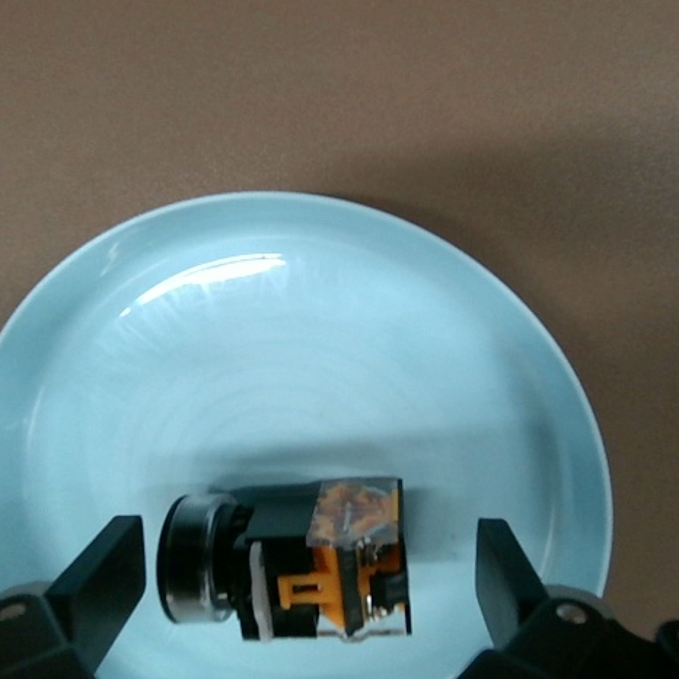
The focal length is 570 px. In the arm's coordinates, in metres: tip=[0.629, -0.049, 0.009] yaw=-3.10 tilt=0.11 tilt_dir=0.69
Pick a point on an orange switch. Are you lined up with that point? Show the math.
Orange switch: at (297, 563)
Where the gripper would land: (310, 549)
Error right in the picture ≈ 0.000 m
Error up in the picture ≈ 0.008 m (measured parallel to the ground, though from here the point appears below the landing spot)
Picture right, in the arm's axes = (cos(yaw), sin(yaw)) = (cos(-3.10), sin(-3.10)) = (-0.999, -0.042)
Picture up, in the arm's axes = (-sin(yaw), cos(yaw)) = (0.042, -0.999)
Move = error right × picture right + error up × picture up = 0.000 × (-0.999, -0.042) + 0.008 × (0.042, -0.999) = (0.000, -0.008) m
Goal = tip + move = (0.629, -0.049) + (0.000, -0.008) = (0.629, -0.057) m
Length of the move = √(0.000² + (-0.008)²) = 0.008 m
Lined up (within 0.02 m)? 0.008 < 0.02, so yes
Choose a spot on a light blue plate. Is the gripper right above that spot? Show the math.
Light blue plate: at (312, 344)
Where the gripper would land: (310, 549)
Error right in the picture ≈ 0.001 m
Error up in the picture ≈ 0.059 m
Picture right, in the arm's axes = (cos(yaw), sin(yaw)) = (cos(-3.10), sin(-3.10)) = (-0.999, -0.042)
Picture up, in the arm's axes = (-sin(yaw), cos(yaw)) = (0.042, -0.999)
Move = error right × picture right + error up × picture up = 0.001 × (-0.999, -0.042) + 0.059 × (0.042, -0.999) = (0.001, -0.059) m
Goal = tip + move = (0.629, -0.049) + (0.001, -0.059) = (0.630, -0.108) m
Length of the move = √(0.001² + (-0.059)²) = 0.059 m
Lined up (within 0.02 m)? 0.059 ≥ 0.02, so no
